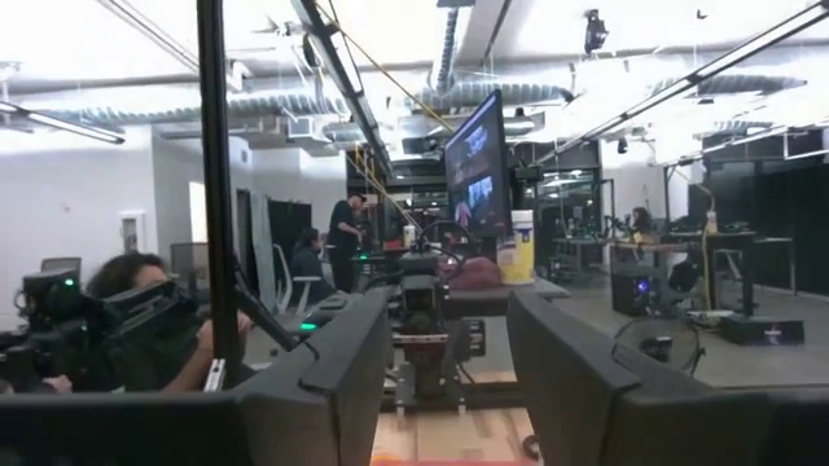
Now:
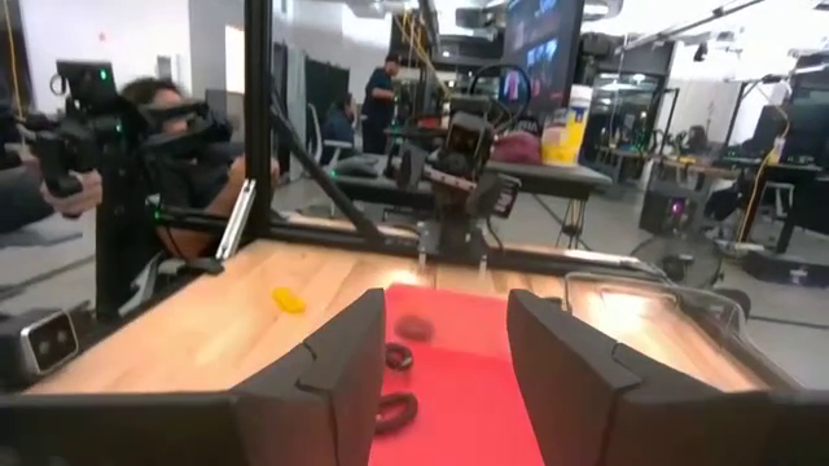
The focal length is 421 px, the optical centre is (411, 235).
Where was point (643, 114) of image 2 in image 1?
[589, 202]
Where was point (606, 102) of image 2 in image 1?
[554, 197]
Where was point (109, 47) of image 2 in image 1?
[73, 218]
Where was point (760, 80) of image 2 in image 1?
[677, 164]
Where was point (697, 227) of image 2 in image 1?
[667, 301]
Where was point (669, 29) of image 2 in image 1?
[588, 133]
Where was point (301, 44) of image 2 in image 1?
[262, 189]
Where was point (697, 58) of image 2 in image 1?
[620, 151]
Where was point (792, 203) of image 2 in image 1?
[742, 266]
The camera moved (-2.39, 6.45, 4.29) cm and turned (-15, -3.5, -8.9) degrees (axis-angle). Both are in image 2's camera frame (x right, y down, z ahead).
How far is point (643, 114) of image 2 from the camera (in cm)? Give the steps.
In image 1: (589, 202)
Lens distortion: small
With the camera's turn undone = (589, 202) rotated by (15, 3.5, 8.9) degrees = (642, 117)
Shift in y = 117 − 114 = 3 px, too small to triangulate
Estimated depth ≈ 472.5 cm
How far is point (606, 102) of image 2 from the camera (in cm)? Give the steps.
In image 1: (554, 197)
Lens distortion: small
With the camera's turn undone = (554, 197) rotated by (15, 3.5, 8.9) degrees = (606, 106)
Shift in y = 106 − 102 = 4 px, too small to triangulate
Estimated depth ≈ 492.9 cm
